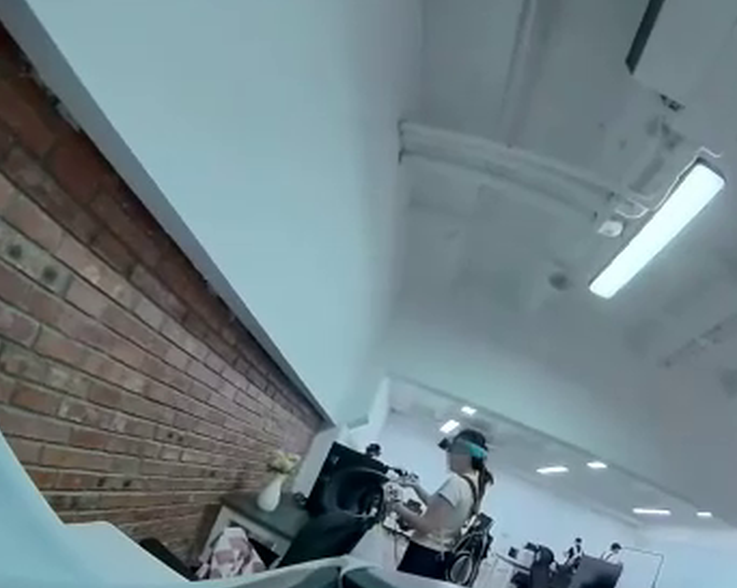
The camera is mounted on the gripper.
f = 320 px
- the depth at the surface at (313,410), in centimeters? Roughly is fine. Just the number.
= 226
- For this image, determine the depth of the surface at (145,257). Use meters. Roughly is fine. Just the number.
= 0.69
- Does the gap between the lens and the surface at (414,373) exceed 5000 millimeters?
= no
